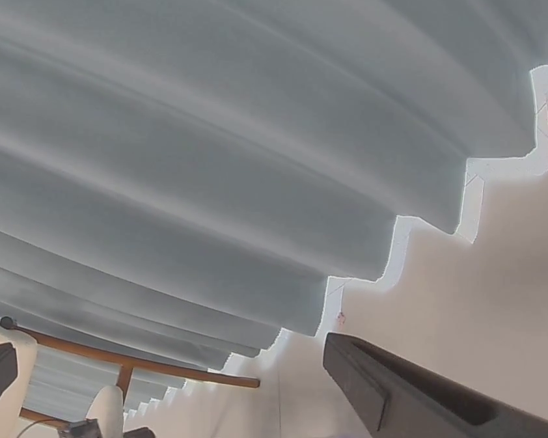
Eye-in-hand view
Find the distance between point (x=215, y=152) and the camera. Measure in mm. Point (x=215, y=152) has a depth from the camera of 519 mm.
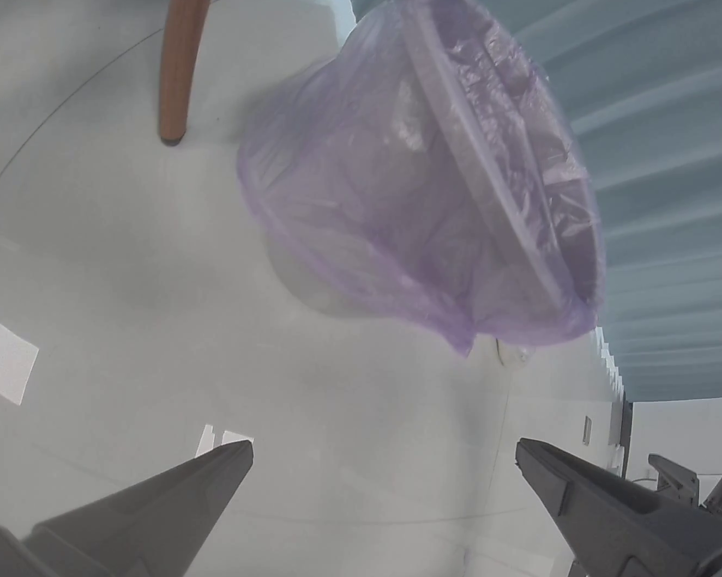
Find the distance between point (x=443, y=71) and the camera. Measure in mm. Point (x=443, y=71) has a depth from the camera of 73 mm.
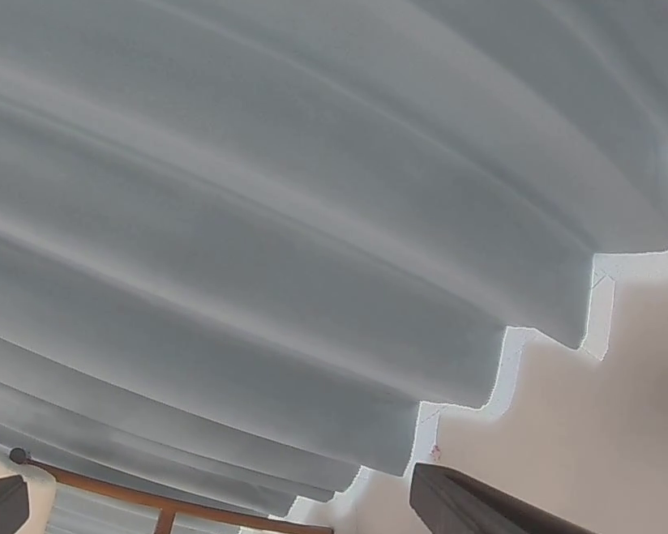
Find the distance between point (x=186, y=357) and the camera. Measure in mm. Point (x=186, y=357) has a depth from the camera of 603 mm.
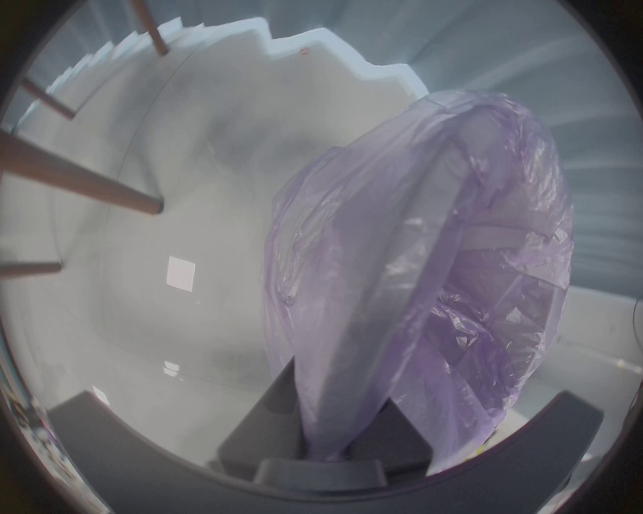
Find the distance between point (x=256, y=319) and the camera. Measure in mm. Point (x=256, y=319) has a depth from the camera of 268 mm.
